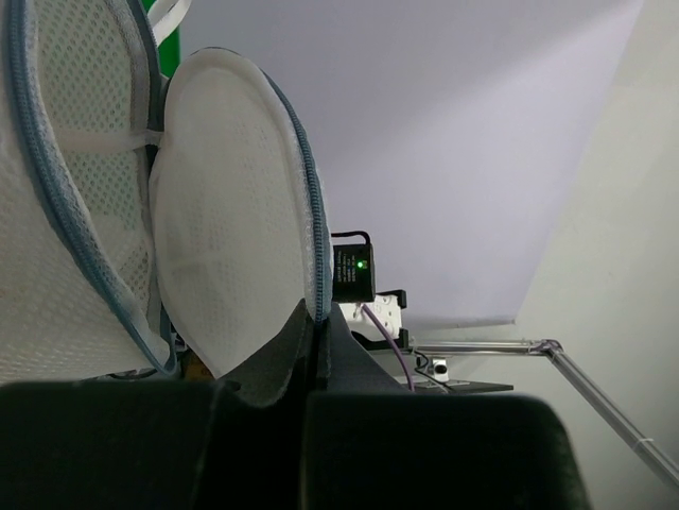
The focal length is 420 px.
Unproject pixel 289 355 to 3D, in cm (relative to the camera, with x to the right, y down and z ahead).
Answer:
(-1.1, 2.2, 9.3)

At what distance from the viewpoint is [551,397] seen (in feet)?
4.318

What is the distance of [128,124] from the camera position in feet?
0.630

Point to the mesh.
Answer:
(228, 223)

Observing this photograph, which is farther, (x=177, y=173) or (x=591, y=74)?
(x=591, y=74)

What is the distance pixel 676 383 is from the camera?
4.527ft

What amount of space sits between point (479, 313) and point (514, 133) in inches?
18.82

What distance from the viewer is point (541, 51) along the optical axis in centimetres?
78.5

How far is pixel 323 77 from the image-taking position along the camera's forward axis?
28.98 inches

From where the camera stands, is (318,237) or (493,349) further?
(493,349)

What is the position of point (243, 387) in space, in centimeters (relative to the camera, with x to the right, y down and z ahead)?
(-1.7, 2.3, 7.3)

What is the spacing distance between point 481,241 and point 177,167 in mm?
903

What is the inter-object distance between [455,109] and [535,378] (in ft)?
2.892

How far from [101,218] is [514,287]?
1.066 metres

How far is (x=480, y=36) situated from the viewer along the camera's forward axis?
0.747 metres

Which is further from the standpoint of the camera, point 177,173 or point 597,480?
point 597,480

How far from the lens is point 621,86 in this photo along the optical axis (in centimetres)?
87.4

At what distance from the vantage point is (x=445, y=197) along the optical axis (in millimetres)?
914
